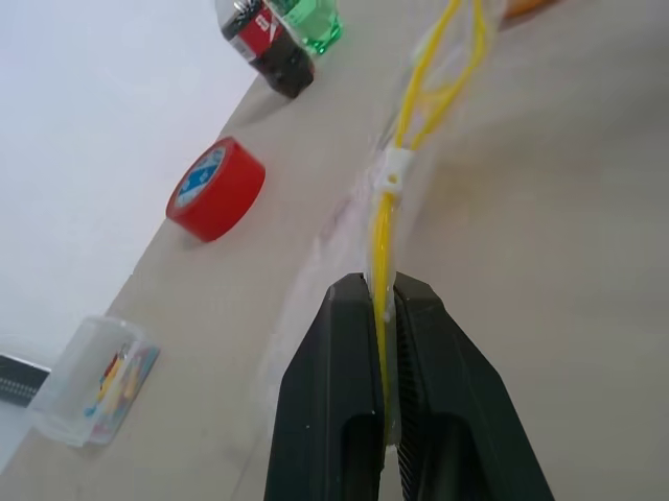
From this vantage point, how far off is the spot at (213,200)? -> 42.7 cm.
What's the range from the camera to the spot at (269,203)? -> 41.2 cm.
Check: the spot at (294,103) nearer than 70 cm to camera? -> Yes.
Which one is deeper in the image, the spot at (293,31) or the spot at (373,254)? -> The spot at (293,31).
What's the distance from my viewpoint to the spot at (27,384)? -> 63.3 cm.
